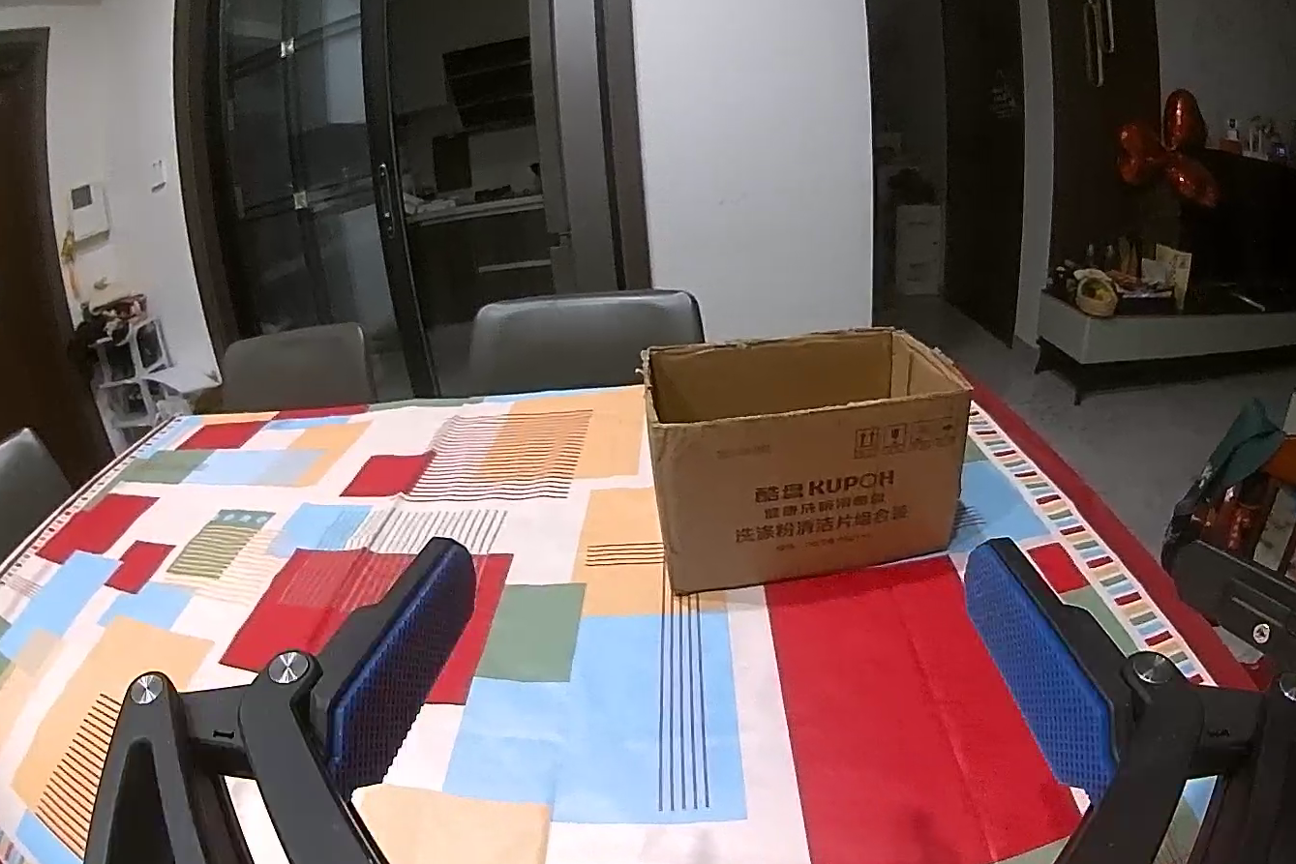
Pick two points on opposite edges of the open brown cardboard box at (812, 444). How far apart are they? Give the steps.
Physical span ≈ 20.9 cm
Edges: (799, 334), (828, 575)
Span in the image = √((828 - 799)² + (575 - 334)²) = 243 px
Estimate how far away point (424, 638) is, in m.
0.09
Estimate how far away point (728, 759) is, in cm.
30.3
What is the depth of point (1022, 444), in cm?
60.9
